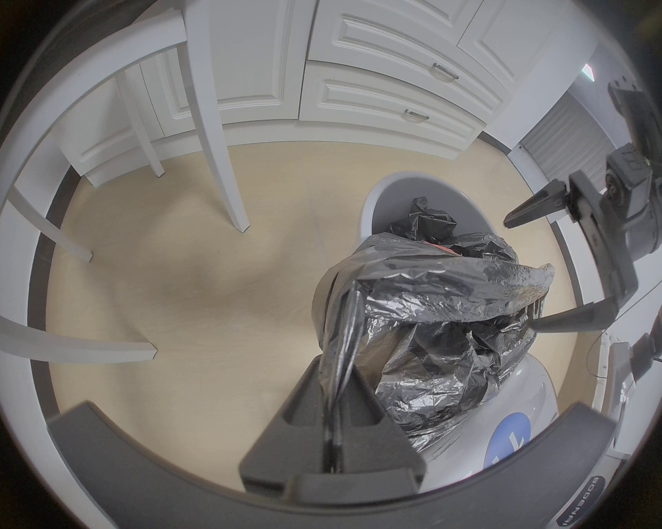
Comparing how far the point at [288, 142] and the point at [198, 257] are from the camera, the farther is the point at [288, 142].
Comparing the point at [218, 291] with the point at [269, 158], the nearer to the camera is the point at [218, 291].
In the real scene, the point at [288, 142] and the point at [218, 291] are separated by 50.1 cm, point to point.
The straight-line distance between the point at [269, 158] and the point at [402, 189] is 44.3 cm.
